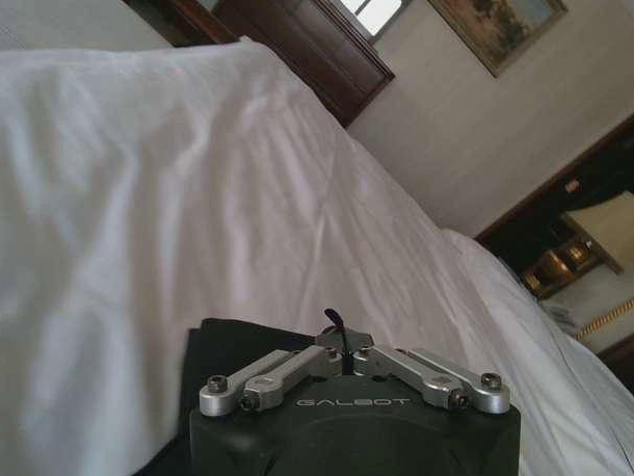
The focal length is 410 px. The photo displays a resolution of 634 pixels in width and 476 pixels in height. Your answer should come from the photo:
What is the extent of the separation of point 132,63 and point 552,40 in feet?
11.045

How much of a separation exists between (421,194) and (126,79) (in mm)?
3267

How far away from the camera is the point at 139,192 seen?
371 millimetres

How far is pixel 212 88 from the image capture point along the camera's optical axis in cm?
72.0

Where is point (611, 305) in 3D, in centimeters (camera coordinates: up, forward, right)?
(-36.4, 218.4, 159.8)

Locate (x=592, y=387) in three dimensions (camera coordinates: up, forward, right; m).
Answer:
(-0.399, 1.073, 0.738)

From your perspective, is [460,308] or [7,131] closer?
[7,131]

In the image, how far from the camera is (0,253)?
0.238m

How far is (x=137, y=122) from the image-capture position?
0.449 metres

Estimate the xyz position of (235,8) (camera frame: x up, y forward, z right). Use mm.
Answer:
(1482, 2660, -527)

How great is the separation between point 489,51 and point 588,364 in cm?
242.7

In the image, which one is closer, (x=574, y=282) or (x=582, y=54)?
(x=574, y=282)

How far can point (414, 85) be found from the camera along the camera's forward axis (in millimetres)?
3214

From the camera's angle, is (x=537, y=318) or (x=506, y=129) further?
(x=506, y=129)

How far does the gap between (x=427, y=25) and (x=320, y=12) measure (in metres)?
0.896

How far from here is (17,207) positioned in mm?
266

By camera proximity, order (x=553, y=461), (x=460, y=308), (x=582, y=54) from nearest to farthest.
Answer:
(x=553, y=461) < (x=460, y=308) < (x=582, y=54)

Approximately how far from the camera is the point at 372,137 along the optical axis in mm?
3396

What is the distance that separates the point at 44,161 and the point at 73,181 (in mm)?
23

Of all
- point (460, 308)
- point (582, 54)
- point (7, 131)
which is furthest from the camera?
point (582, 54)

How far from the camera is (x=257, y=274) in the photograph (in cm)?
42.1

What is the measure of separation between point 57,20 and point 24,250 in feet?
2.787

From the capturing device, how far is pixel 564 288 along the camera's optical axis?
2.516 metres
